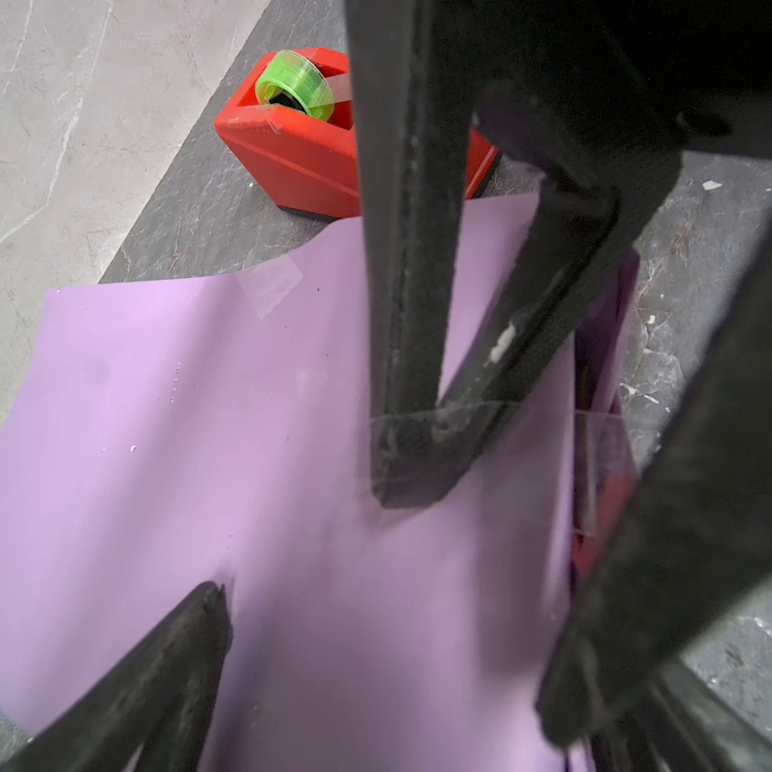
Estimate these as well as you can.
Along the approach axis, how far is the paper at (196, 427) ahead of the jaws? No need to be exact. 47 millimeters.
In image terms, is the paper at (196, 427) left of the end effector? (yes/no) Yes.
For the paper at (196, 427), give the up-or-down offset from the gripper's boresight in the wrist image. No need to be exact. 15 millimeters up.
